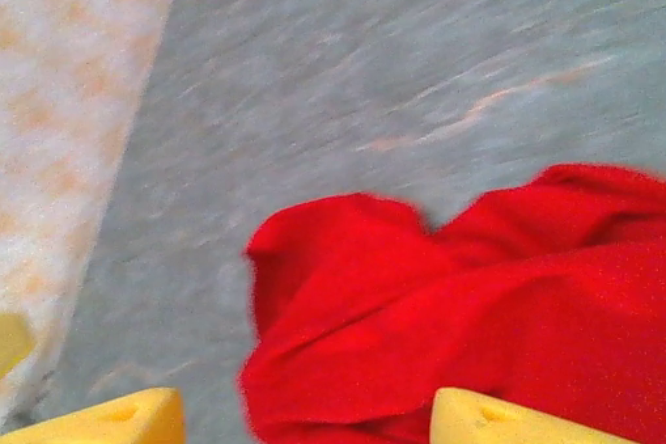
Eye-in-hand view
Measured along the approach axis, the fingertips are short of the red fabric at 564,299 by 148 mm.
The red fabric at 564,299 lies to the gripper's right.
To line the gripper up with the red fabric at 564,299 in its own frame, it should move 132 mm to the right and 78 mm down.
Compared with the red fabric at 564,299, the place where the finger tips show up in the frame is lower.
